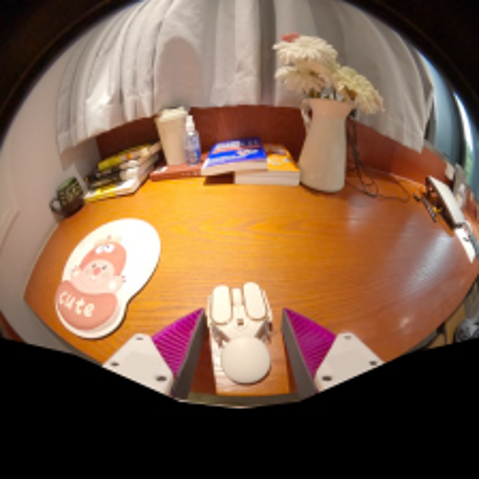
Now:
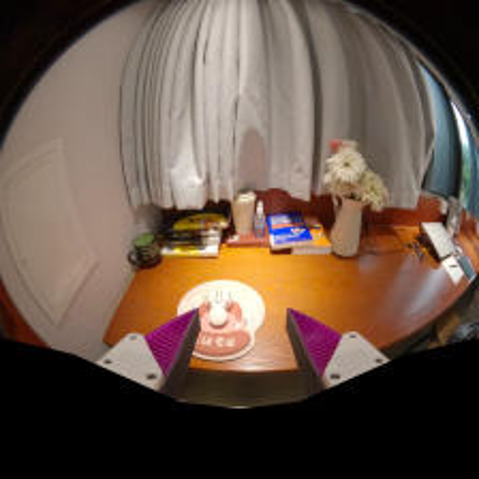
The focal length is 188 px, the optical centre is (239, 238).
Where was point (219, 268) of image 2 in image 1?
[130, 206]
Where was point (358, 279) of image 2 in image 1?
[344, 224]
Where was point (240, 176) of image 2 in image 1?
[162, 88]
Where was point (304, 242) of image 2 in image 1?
[253, 164]
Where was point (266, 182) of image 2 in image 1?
[204, 98]
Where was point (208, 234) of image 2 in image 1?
[127, 166]
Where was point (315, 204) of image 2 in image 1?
[280, 127]
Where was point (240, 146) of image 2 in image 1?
[160, 55]
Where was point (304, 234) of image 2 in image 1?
[255, 154]
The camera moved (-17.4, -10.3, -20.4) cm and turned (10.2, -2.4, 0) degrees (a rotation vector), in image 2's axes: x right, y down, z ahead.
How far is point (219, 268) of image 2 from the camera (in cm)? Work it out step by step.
Same point in image 1: (130, 206)
Lens distortion: too large to triangulate
Depth by eye ≈ 60.3 cm
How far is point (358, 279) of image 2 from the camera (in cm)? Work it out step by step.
Same point in image 1: (344, 224)
Lens distortion: too large to triangulate
Depth by eye ≈ 50.8 cm
